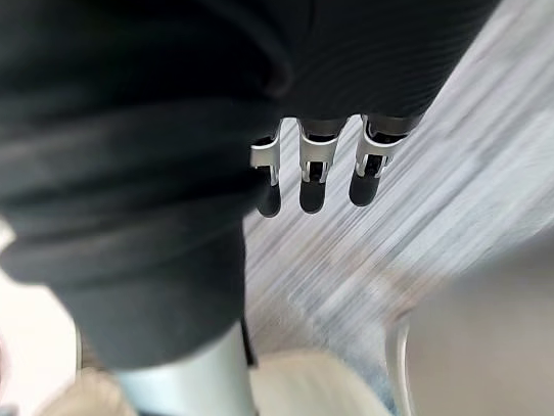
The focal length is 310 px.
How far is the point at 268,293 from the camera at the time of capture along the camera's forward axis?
0.62 meters

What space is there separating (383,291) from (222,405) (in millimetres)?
516

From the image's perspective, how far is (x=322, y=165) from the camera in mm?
159

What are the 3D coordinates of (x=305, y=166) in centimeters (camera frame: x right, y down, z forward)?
(1.5, -2.1, 16.2)

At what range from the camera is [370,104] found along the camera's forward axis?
0.08m

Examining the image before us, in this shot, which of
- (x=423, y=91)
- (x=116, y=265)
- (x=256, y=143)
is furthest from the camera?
(x=256, y=143)

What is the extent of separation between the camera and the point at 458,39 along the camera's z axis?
0.215 feet

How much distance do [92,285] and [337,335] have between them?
1.816 feet

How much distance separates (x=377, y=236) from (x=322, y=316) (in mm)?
181

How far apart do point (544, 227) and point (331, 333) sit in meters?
0.38

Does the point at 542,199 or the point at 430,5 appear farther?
the point at 542,199

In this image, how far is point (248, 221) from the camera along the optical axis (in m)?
0.69

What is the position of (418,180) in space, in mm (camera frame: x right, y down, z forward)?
(257, -49, 556)

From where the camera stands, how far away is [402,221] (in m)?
0.55

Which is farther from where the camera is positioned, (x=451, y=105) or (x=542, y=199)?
(x=451, y=105)

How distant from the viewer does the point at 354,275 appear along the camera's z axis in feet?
1.84

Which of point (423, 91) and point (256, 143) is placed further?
point (256, 143)

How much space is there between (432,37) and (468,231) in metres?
0.53

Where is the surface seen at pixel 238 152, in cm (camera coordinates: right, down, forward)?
(-0.7, -1.1, 6.2)

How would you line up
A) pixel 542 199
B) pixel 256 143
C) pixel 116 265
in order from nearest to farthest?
pixel 116 265, pixel 256 143, pixel 542 199

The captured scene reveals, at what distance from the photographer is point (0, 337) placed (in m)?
0.52

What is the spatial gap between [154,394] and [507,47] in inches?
28.65

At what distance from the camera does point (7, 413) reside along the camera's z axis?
461mm
